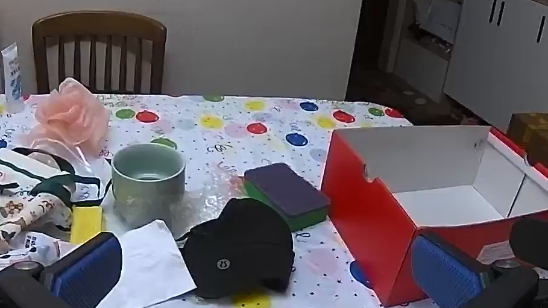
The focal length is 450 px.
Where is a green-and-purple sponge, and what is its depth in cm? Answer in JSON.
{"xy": [286, 198], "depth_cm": 55.3}
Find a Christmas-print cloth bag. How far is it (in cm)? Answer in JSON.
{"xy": [0, 209], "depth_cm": 42.4}
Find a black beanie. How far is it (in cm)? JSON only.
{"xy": [239, 255], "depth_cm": 44.9}
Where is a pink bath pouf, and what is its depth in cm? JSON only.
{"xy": [72, 116], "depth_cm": 59.3}
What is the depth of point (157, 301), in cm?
40.5
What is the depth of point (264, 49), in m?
1.584
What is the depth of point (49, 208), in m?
0.445
